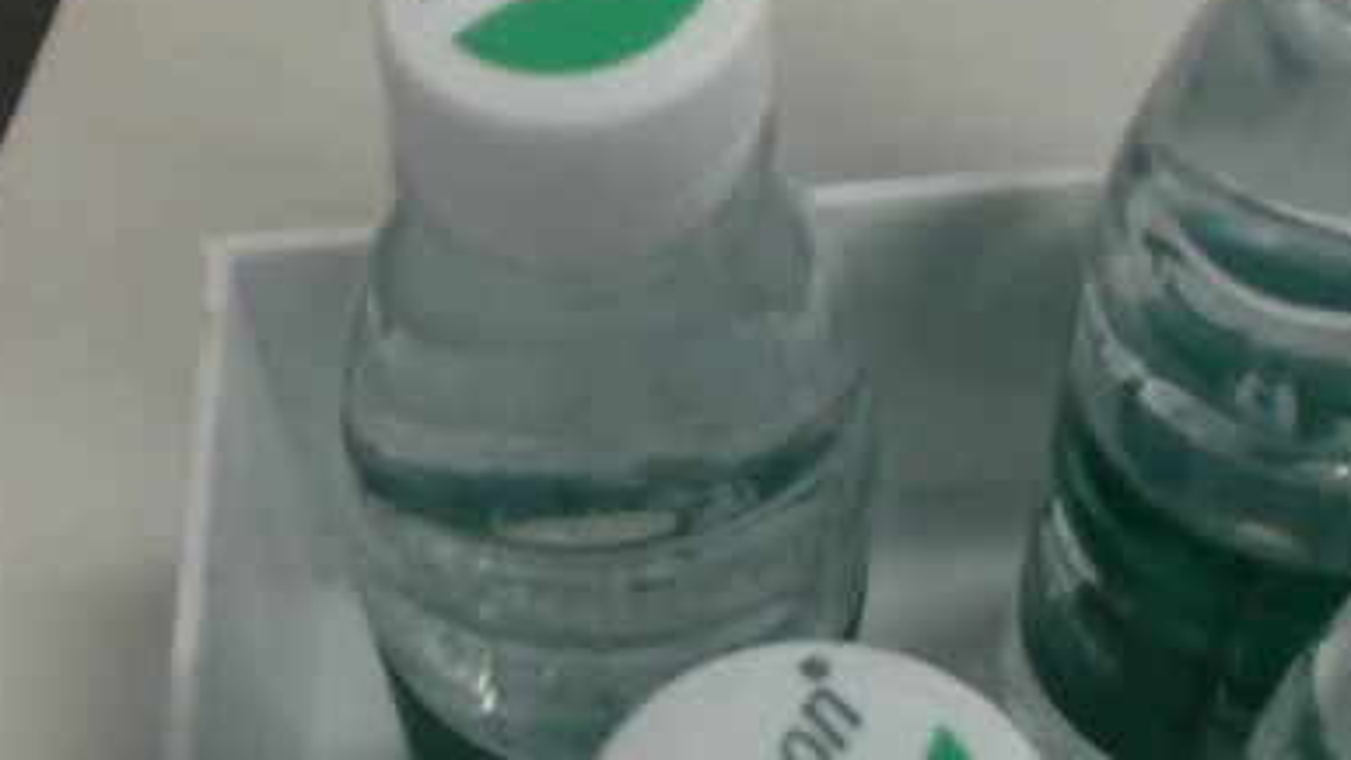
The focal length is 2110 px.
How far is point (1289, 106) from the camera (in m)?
0.205
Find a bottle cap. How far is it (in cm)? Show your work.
Position in the image: (568, 5)
Edges: (386, 66), (768, 66)
Apparent span = 768 - 386 = 382 px
Real span ≈ 3.1 cm
Depth = focal length × real span / apparent span = 2110 × 3.1 / 382 = 17.1 cm
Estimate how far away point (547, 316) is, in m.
0.186
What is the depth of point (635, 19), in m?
0.167
